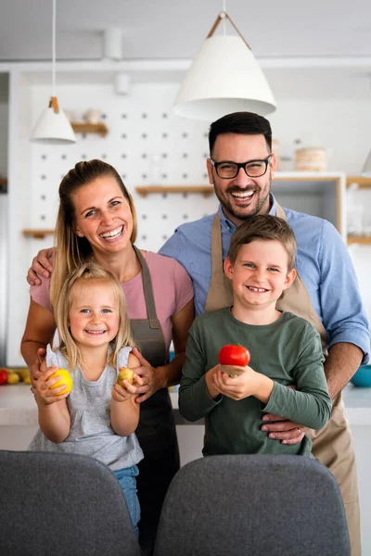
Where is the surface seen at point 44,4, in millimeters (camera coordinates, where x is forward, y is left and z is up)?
(3393, 780, 1521)

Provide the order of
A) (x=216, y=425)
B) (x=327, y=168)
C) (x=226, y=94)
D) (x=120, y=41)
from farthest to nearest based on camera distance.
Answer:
(x=327, y=168) > (x=120, y=41) > (x=226, y=94) > (x=216, y=425)

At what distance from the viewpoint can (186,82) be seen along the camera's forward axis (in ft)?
5.65

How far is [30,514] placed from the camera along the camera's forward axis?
3.14ft

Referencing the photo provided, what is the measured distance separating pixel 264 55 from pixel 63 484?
377cm

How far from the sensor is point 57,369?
1249mm

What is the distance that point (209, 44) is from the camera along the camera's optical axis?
1.72 meters

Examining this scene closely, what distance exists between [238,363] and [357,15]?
3106 mm

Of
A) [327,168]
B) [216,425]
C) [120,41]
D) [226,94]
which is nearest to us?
[216,425]

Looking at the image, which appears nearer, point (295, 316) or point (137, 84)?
point (295, 316)

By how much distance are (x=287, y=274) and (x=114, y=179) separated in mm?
499

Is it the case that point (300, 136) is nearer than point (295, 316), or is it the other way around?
point (295, 316)

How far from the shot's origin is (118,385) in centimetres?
126

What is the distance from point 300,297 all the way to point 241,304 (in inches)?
8.8

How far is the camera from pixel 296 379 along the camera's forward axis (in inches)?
51.2

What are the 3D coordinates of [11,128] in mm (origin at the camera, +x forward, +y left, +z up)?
(4332, 1233, 1062)

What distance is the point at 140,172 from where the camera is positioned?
4.52 m

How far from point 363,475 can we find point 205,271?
3.05ft

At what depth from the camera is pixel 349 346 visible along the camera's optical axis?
4.84 ft

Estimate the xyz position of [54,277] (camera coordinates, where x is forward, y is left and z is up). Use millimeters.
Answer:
(1534, 329, 1)

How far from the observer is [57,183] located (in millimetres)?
4582

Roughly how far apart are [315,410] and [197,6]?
9.32 ft

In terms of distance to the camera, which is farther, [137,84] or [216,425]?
[137,84]
